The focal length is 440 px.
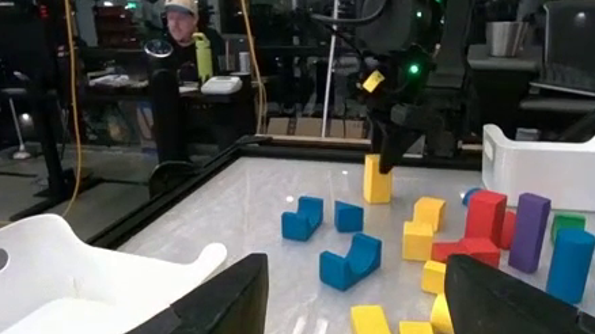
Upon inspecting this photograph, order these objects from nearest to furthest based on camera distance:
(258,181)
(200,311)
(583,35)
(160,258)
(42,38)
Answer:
(200,311) < (160,258) < (258,181) < (583,35) < (42,38)

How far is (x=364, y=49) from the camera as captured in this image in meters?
0.493

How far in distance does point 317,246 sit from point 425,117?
18.5 centimetres

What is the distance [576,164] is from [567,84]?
595 millimetres

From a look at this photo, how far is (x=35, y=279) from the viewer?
0.376 meters

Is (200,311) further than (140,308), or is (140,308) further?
(140,308)

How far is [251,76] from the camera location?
2167mm

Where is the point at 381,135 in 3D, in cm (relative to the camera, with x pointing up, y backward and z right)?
(4.2, -59.2, 11.2)

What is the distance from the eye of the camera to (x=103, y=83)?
91.27 inches

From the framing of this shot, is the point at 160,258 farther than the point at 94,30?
No

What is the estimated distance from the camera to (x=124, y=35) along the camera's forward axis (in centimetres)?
317.5

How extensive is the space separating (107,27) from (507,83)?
9.660ft

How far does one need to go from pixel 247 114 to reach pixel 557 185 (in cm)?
171.4

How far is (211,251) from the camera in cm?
31.4

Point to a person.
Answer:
(182,22)

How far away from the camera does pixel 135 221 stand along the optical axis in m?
0.532

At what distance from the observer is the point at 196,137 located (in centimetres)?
216.6

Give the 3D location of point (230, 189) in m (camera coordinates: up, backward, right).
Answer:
(-0.034, -0.650, -0.099)
